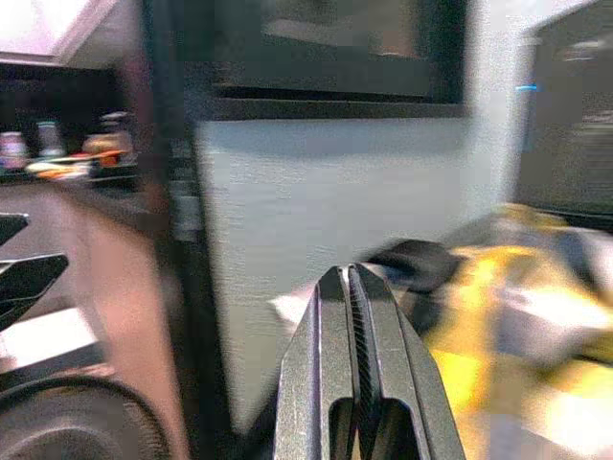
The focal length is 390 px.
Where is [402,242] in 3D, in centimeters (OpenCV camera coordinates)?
(8.8, 1.7, 35.7)

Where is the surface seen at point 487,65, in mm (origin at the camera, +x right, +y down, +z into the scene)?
(354, -314, 759)

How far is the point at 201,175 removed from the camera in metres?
0.455

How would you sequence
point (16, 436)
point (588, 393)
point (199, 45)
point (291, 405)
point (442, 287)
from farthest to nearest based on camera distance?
point (16, 436) → point (199, 45) → point (442, 287) → point (588, 393) → point (291, 405)

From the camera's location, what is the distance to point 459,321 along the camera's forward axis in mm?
262

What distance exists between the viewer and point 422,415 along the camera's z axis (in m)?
0.065

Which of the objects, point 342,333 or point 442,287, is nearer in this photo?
point 342,333

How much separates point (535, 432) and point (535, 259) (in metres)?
0.126

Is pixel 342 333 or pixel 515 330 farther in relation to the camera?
pixel 515 330

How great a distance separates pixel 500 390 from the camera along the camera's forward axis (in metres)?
0.218

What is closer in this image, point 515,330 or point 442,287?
point 515,330

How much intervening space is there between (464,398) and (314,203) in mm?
375

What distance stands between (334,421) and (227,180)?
434 millimetres

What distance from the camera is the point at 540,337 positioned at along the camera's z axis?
233 millimetres

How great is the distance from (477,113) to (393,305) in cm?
80.5

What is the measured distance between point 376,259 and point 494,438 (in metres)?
0.162

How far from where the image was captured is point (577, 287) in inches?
10.46

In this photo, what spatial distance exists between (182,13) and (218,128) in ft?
0.410

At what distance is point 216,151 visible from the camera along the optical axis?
0.464m

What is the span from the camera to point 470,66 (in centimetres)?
74.9

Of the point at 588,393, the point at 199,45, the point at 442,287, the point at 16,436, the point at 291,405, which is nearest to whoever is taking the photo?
the point at 291,405

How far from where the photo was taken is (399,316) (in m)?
0.085

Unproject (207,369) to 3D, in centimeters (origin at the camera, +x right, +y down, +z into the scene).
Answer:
(-13.4, 19.2, 50.9)
